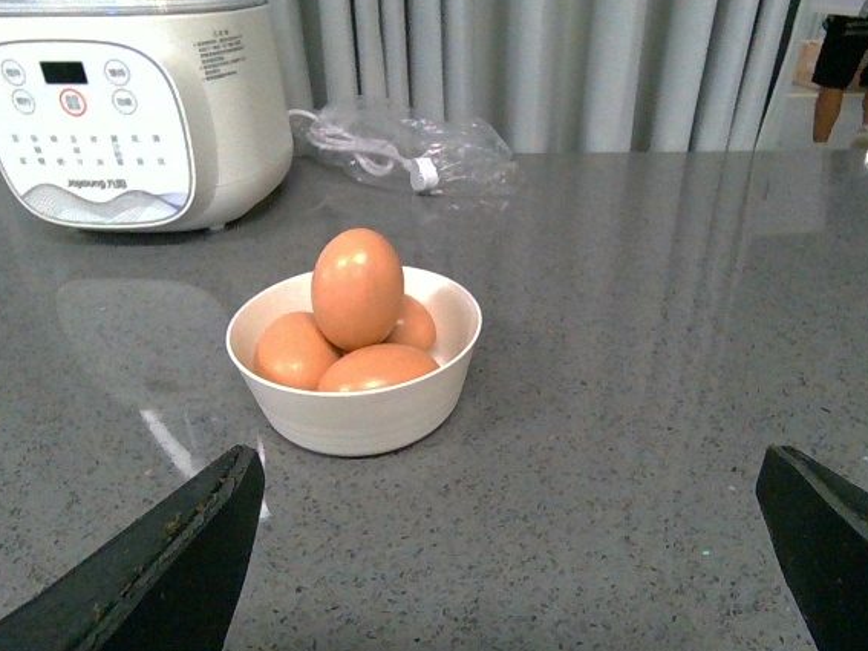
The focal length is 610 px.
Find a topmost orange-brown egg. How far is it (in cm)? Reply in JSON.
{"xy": [358, 273], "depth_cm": 26.3}
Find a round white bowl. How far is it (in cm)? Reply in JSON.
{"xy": [372, 422], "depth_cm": 25.0}
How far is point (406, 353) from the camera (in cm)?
26.9
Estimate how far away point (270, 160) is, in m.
0.510
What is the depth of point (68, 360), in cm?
34.3
